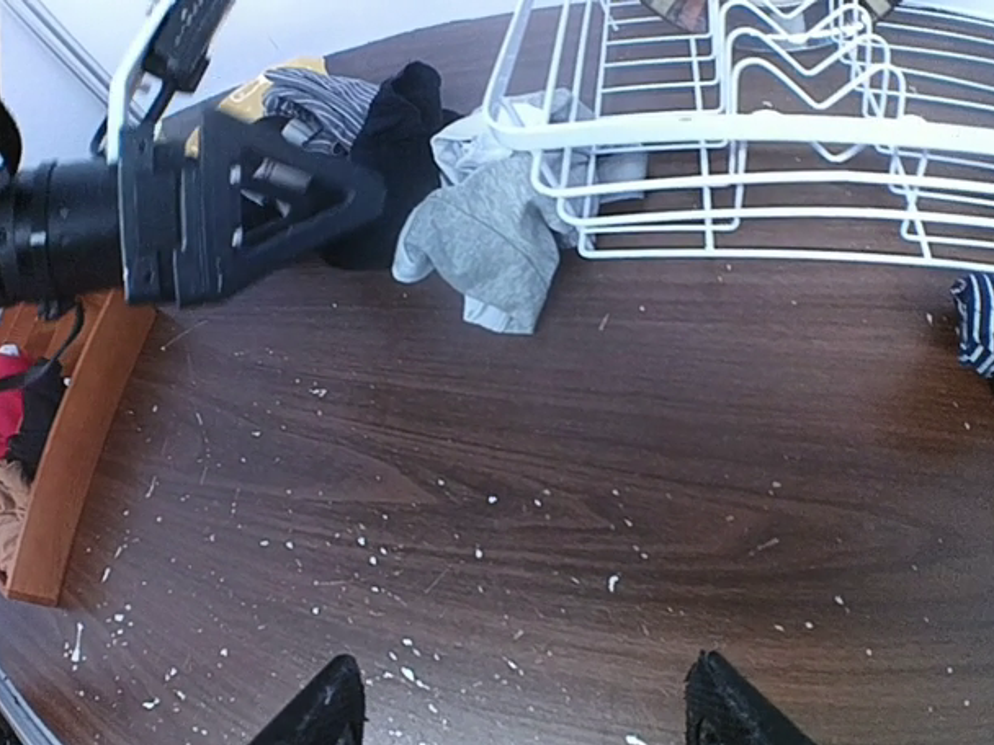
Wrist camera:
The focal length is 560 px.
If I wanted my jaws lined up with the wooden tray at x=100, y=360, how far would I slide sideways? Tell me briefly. I'd say 13 inches to the left.
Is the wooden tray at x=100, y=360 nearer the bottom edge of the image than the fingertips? Nope.
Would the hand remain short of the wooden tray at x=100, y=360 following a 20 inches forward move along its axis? Nope.
